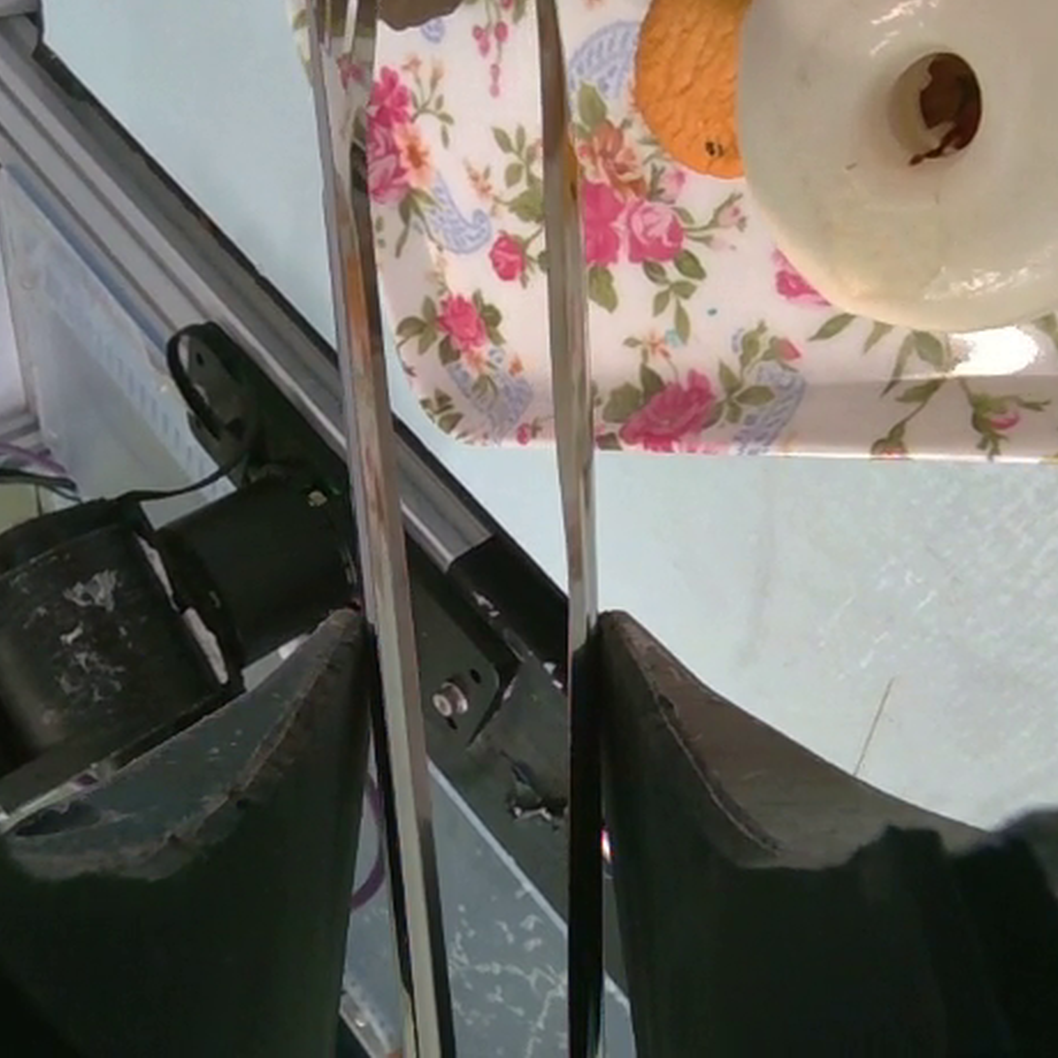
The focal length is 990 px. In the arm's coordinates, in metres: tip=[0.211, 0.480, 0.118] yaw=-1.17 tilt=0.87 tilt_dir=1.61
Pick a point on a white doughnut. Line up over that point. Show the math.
White doughnut: pixel (953, 242)
Going straight down, the gripper lands at: (834, 409)
Error right in the picture: about 0.026 m
Error up in the picture: about 0.048 m
Picture right, in the arm's axes = (cos(yaw), sin(yaw)) = (cos(-1.17), sin(-1.17)) = (0.390, -0.921)
Picture up, in the arm's axes = (-sin(yaw), cos(yaw)) = (0.921, 0.390)
Move = error right * picture right + error up * picture up = 0.026 * (0.390, -0.921) + 0.048 * (0.921, 0.390) = (0.054, -0.005) m
Goal = tip + move = (0.211, 0.480) + (0.054, -0.005) = (0.265, 0.475) m
Length of the move = sqrt(0.054^2 + (-0.005)^2) = 0.054 m
Lined up before moving (within 0.02 m)? 0.054 >= 0.02, so no
